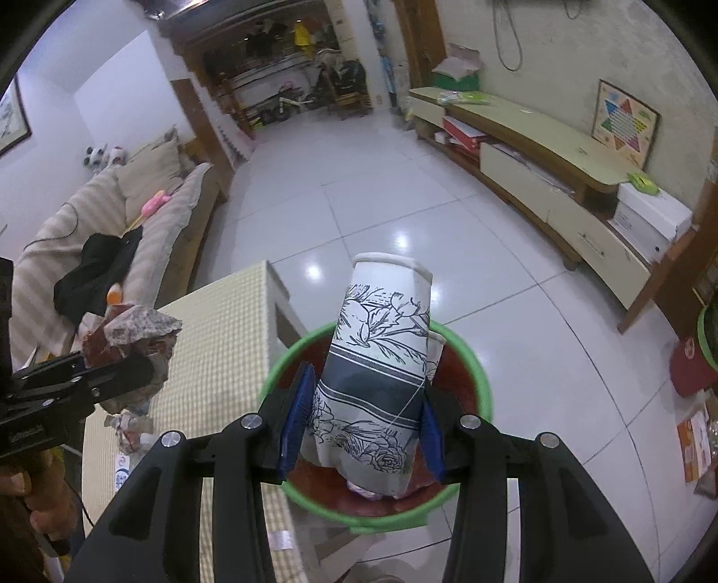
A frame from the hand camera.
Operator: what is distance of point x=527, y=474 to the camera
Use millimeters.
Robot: 57 millimeters
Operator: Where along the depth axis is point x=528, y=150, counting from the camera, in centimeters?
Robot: 78.3 centimeters
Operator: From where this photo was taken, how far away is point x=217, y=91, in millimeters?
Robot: 2229 millimeters
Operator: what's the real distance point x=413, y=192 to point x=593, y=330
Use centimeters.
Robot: 106.0 centimeters
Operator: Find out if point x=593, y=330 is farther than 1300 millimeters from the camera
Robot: no
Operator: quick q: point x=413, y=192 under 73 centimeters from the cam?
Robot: no
